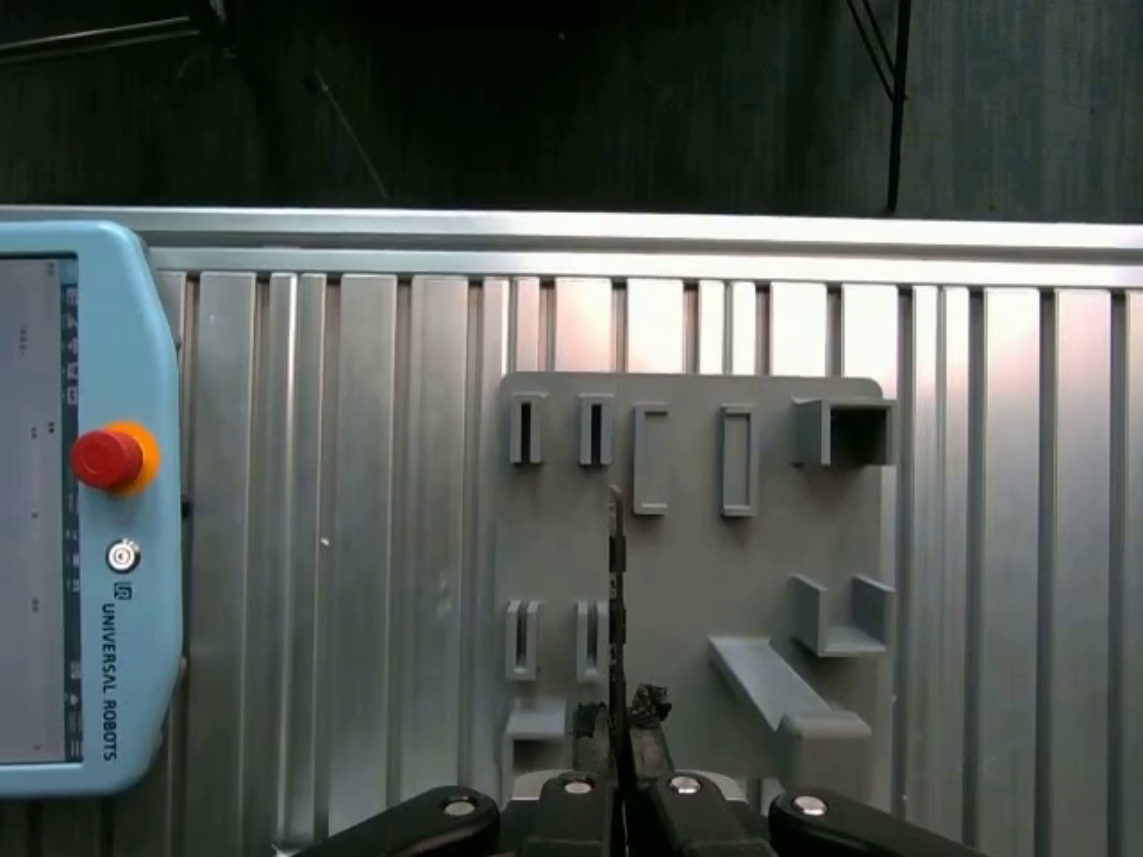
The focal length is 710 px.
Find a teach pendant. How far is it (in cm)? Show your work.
Pixel: (81, 538)
Endpoints: (91, 222), (91, 795)
Apparent span = 795 - 222 = 573 px
Real span ≈ 29.1 cm
Distance = focal length × real span / apparent span = 710 × 29.1 / 573 = 36.1 cm
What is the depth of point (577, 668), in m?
0.357
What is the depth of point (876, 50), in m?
1.168
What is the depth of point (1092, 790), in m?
0.385
